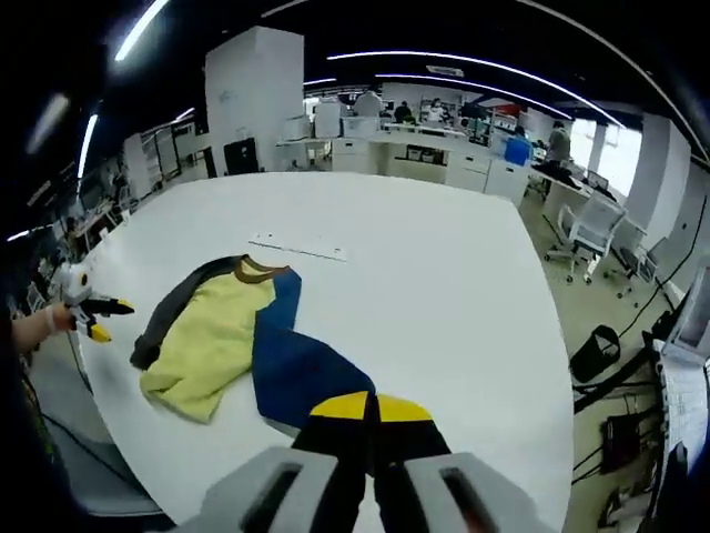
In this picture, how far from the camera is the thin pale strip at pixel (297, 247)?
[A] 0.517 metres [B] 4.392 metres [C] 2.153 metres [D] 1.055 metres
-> A
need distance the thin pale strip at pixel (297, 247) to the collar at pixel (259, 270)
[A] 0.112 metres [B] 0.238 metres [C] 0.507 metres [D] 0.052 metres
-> A
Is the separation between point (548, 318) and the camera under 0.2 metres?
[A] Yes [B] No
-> B
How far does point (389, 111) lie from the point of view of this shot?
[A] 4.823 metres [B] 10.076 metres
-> A
